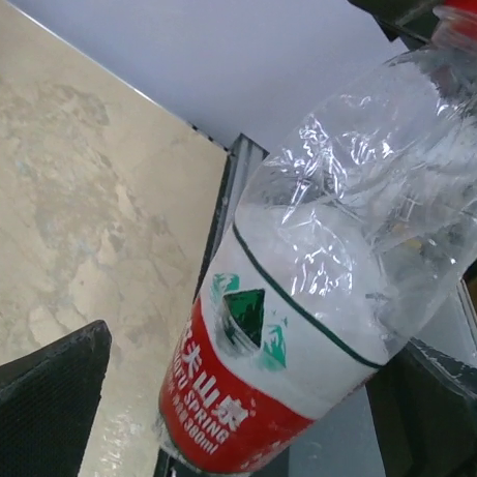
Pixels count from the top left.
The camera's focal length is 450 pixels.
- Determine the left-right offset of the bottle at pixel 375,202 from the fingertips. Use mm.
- I'd say 29 millimeters to the right.
